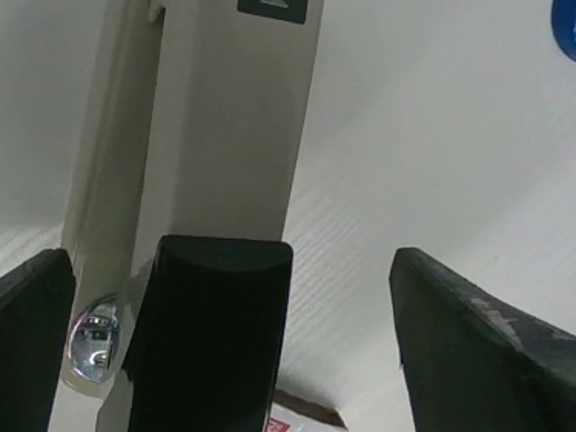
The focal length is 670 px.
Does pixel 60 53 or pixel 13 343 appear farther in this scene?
pixel 60 53

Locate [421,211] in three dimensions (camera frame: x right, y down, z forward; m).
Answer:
(0.039, -0.002, 0.203)

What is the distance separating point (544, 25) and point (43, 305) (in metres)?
0.154

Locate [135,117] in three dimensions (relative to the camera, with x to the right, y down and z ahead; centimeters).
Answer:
(-3.6, -2.3, 15.4)

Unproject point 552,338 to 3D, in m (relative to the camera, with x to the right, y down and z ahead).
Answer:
(0.037, 0.017, 0.098)

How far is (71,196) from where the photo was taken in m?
0.157

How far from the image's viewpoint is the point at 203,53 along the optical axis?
0.110 meters

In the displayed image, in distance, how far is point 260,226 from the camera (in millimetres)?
121

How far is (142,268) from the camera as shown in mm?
119

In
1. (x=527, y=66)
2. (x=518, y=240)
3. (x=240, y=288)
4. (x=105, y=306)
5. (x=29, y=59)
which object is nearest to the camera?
(x=240, y=288)

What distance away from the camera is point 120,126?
15.4 cm

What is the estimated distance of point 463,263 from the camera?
21.9cm

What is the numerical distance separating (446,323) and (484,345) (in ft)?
0.054

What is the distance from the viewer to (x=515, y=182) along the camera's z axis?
0.697 feet

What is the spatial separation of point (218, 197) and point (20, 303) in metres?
0.038

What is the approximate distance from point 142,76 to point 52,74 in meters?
0.020

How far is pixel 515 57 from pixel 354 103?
0.170 ft

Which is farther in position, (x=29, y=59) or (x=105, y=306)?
(x=105, y=306)

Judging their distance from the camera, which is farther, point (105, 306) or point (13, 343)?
point (105, 306)

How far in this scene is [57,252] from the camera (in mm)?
137

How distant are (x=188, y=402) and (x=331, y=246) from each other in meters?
0.086

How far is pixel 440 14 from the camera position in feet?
0.578

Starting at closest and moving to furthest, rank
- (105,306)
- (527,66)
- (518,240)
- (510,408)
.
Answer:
(510,408) → (105,306) → (527,66) → (518,240)
